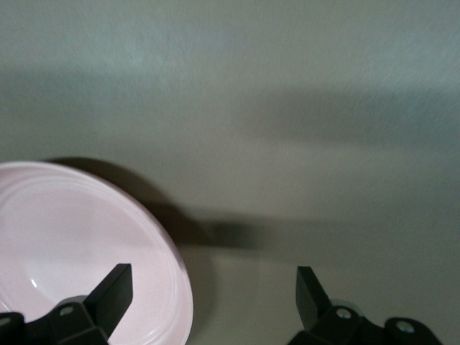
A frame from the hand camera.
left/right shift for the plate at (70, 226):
Left by 11.2 cm
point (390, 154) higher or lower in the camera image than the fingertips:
Higher
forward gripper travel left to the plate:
4.7 cm
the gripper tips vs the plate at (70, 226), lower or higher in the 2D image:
Lower
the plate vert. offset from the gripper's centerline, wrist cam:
Up by 2.0 cm
